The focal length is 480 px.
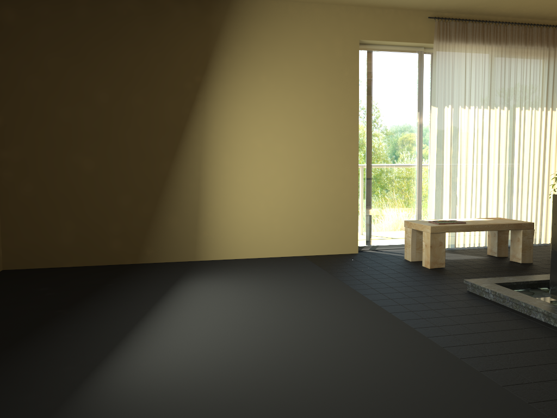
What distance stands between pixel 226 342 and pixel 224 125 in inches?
109

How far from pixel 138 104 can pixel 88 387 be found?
3.22 meters

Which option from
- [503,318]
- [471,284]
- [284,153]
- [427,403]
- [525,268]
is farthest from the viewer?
[284,153]

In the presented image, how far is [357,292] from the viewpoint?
12.1ft

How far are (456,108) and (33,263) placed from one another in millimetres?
4709

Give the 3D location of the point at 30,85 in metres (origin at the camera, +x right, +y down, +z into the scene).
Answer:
(-2.31, -1.08, 4.50)

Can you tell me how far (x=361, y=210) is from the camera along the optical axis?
5492mm

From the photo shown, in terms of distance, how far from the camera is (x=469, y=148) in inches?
216

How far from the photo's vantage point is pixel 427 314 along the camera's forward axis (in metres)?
3.10

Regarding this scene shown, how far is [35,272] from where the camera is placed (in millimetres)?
4422

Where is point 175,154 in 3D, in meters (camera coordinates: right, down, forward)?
(-1.03, -0.47, 4.83)

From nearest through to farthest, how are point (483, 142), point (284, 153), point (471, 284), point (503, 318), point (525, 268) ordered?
point (503, 318) < point (471, 284) < point (525, 268) < point (284, 153) < point (483, 142)

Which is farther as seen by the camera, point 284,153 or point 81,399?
point 284,153

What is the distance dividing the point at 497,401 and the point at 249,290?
2101mm

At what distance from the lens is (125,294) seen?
12.0 feet

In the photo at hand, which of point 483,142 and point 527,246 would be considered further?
point 483,142

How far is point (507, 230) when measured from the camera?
504 cm

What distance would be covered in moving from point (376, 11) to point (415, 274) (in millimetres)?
2860

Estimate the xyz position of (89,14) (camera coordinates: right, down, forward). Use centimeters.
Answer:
(-179, -177, 458)

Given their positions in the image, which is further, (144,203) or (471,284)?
(144,203)

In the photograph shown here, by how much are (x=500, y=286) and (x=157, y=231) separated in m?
3.14

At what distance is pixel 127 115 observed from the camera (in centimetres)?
471

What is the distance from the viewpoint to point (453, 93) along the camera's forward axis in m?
5.43
